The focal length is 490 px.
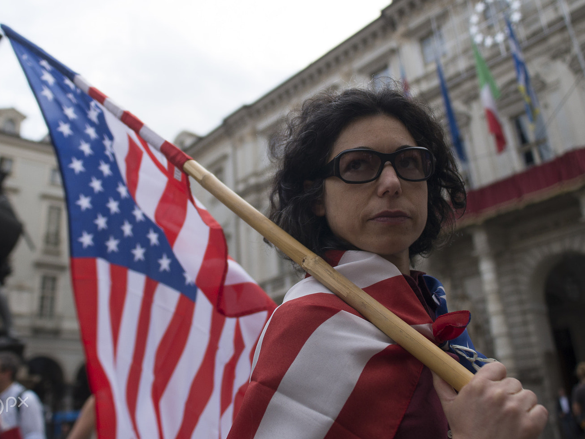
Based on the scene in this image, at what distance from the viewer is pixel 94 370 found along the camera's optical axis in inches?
90.8

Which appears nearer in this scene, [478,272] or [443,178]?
[443,178]

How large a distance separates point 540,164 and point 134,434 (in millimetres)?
13643

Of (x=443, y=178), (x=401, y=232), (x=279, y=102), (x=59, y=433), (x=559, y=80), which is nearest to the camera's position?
(x=401, y=232)

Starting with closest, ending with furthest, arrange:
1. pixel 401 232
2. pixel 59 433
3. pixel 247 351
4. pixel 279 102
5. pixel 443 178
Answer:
1. pixel 401 232
2. pixel 443 178
3. pixel 247 351
4. pixel 59 433
5. pixel 279 102

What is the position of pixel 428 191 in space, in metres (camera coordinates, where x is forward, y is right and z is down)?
(1.82, 0.50, -0.10)

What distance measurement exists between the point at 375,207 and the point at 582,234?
14570 millimetres

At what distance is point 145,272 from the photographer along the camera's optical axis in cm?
258

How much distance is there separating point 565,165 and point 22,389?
13.3 meters

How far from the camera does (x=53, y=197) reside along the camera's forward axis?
101ft

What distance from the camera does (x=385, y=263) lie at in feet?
4.21

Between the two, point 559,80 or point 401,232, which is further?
point 559,80

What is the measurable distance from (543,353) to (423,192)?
1462cm

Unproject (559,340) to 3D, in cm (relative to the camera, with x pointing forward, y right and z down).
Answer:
(1773, 954, 433)

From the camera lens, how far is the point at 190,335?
7.98 ft

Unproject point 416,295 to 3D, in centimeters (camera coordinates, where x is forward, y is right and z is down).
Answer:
(137, 35, 21)

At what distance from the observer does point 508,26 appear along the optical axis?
13.7 meters

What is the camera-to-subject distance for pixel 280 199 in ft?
5.55

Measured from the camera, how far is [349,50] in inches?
854

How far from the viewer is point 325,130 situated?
4.86ft

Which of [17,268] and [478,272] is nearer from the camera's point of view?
[478,272]

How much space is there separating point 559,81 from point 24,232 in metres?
14.8

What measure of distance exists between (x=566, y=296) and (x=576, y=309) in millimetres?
553
